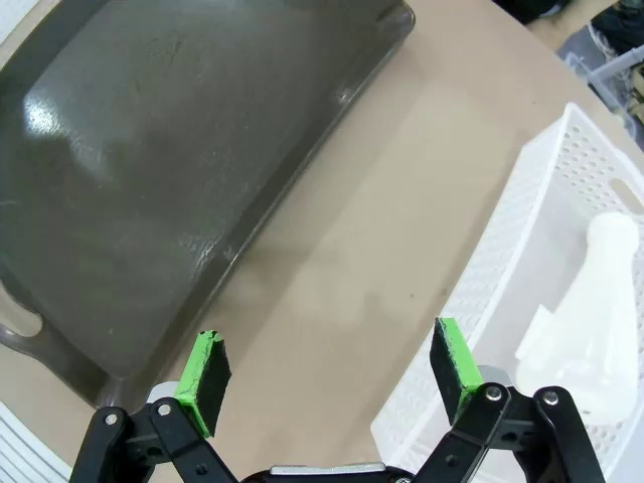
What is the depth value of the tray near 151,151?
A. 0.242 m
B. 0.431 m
A.
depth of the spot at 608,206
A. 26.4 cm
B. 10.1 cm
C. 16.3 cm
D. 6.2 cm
A.
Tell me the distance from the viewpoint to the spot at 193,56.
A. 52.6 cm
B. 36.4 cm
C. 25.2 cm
C.
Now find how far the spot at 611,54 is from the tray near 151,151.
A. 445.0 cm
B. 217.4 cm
B.
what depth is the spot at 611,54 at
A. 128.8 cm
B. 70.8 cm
A.
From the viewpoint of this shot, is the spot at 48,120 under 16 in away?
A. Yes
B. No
A.
